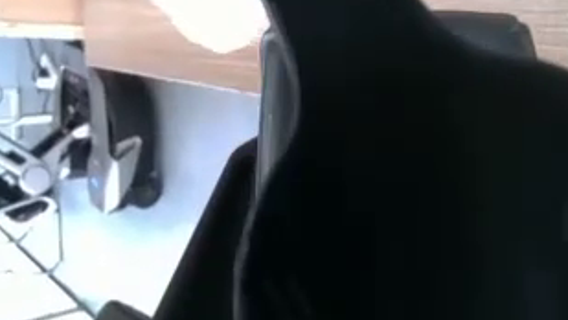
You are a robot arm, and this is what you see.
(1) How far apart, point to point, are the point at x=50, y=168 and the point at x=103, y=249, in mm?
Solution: 589mm.
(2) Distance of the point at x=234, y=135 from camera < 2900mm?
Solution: Yes.
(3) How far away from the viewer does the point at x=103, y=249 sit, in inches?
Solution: 102.8in.
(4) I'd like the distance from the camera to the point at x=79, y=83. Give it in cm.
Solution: 214.8cm.
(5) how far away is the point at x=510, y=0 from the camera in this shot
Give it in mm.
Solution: 406mm.
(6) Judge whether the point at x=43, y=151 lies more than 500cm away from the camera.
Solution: No.
